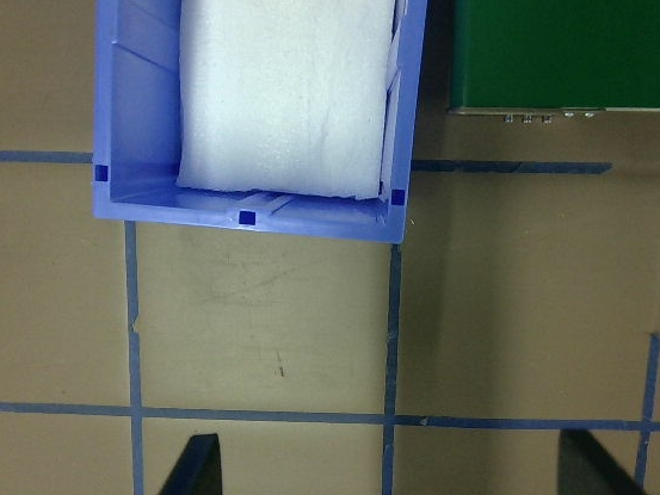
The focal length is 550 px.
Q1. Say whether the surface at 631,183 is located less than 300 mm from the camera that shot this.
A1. no

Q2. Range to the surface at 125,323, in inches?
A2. 20.4 in

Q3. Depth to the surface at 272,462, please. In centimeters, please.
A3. 53.3 cm

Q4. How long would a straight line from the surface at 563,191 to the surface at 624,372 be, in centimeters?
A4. 18.0 cm

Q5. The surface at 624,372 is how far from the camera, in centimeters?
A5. 50.4 cm

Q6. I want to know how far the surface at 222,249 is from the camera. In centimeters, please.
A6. 50.3 cm

